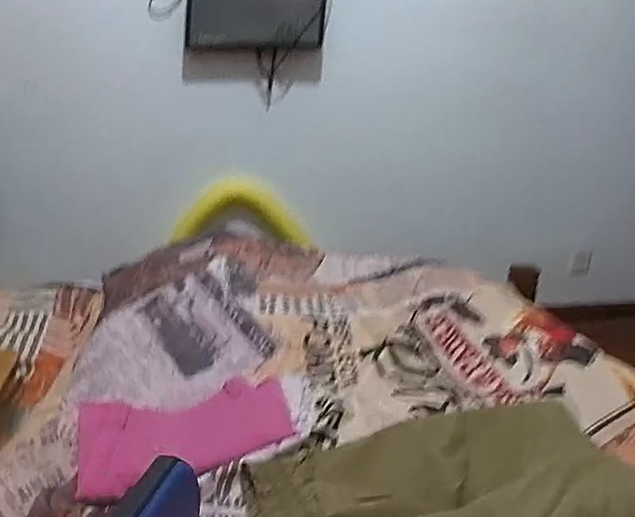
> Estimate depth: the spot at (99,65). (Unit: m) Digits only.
1.48
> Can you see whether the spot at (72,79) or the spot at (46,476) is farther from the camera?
spot at (72,79)
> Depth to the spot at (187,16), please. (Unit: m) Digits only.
1.41
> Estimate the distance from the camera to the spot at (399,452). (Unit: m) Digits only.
0.50
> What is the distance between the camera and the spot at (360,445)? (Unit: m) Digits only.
0.52
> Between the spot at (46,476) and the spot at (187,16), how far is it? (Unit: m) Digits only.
1.30
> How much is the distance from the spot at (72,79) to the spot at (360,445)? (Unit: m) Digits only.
1.46
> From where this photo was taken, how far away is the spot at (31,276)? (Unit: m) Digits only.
1.66
